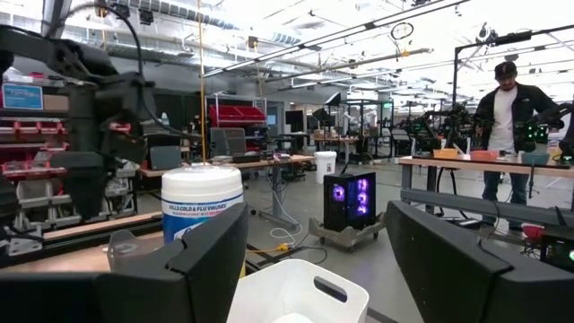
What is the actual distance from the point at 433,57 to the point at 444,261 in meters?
5.878

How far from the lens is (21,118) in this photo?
1.995m

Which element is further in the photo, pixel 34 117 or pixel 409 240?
pixel 34 117

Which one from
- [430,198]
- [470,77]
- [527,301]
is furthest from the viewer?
[470,77]

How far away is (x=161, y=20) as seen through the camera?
13.672ft

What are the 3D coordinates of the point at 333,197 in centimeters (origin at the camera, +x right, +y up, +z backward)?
(35.7, -27.7, -228.5)

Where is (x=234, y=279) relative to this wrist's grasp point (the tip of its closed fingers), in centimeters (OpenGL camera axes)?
(-2.7, -1.7, 2.0)

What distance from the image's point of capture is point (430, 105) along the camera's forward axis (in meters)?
5.157

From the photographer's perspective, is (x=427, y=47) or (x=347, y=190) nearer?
(x=347, y=190)

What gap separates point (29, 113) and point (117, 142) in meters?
2.210

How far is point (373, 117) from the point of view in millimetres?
5062

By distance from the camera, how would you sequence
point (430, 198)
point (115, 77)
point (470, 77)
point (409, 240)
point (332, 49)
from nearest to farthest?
point (409, 240)
point (115, 77)
point (430, 198)
point (470, 77)
point (332, 49)

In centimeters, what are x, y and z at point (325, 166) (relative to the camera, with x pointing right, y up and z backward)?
(44.8, -4.5, -349.3)

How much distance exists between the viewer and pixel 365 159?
4.944m

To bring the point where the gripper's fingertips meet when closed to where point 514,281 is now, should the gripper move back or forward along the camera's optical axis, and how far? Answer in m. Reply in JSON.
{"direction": "back", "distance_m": 0.056}

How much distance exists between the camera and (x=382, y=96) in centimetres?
535.1

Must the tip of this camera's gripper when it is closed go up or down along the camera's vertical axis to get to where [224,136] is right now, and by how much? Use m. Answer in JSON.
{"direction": "up", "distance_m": 0.282}

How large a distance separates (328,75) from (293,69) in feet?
2.155

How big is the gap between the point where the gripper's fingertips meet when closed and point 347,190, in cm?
213.1

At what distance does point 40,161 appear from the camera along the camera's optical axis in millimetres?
2128

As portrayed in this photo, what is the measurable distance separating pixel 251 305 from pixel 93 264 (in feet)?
1.504

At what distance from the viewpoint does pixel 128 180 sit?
2318mm

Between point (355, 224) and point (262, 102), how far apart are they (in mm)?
3533

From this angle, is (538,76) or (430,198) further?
(538,76)

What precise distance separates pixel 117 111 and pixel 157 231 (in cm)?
45.0

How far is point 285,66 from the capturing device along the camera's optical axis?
17.542 ft

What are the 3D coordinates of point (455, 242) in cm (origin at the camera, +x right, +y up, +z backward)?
(4.0, -1.9, -7.0)
